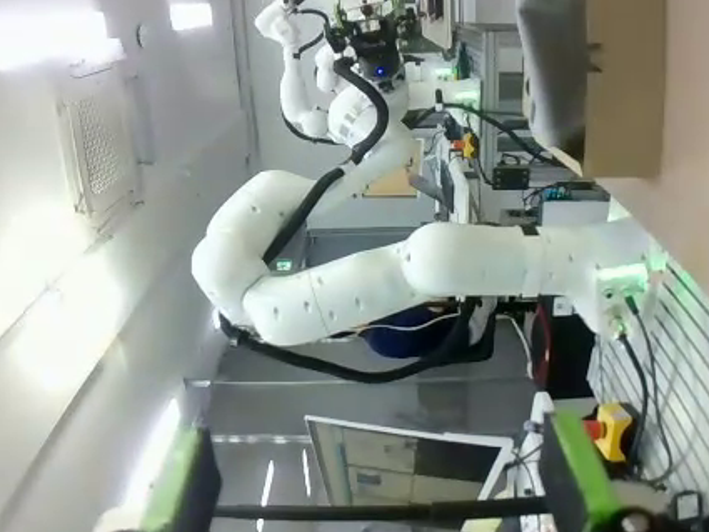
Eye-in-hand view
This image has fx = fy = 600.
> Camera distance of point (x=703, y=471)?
about 0.664 m
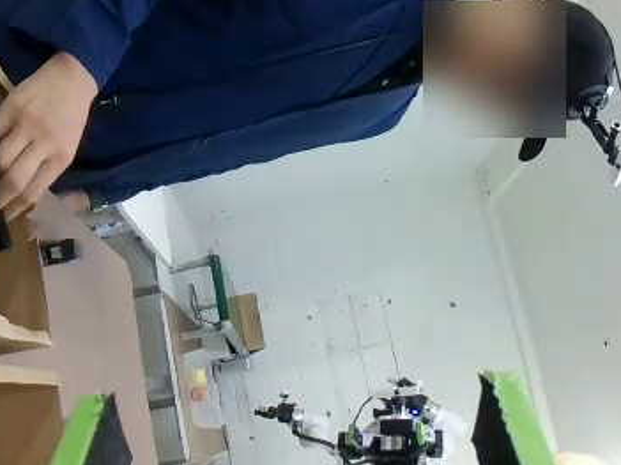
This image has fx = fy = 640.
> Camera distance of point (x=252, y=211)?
about 3.708 m
